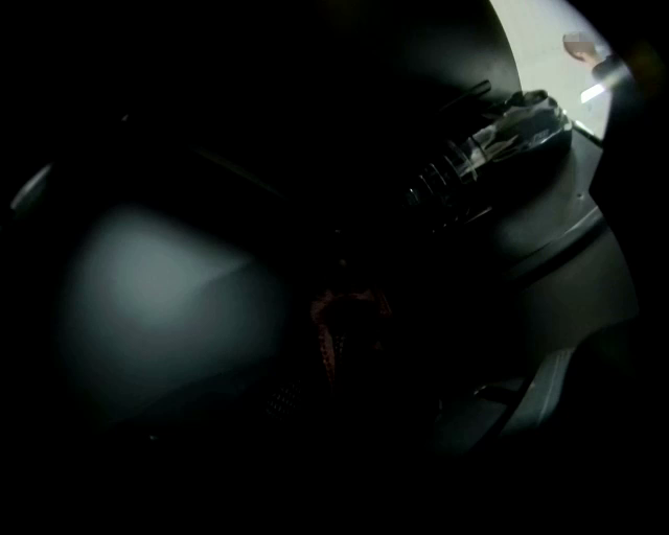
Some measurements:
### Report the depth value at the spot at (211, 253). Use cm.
about 9.3 centimetres

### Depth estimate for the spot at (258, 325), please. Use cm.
about 9.7 centimetres

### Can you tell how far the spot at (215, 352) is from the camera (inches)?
about 2.8 inches

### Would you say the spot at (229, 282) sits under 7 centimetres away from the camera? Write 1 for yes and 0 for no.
0

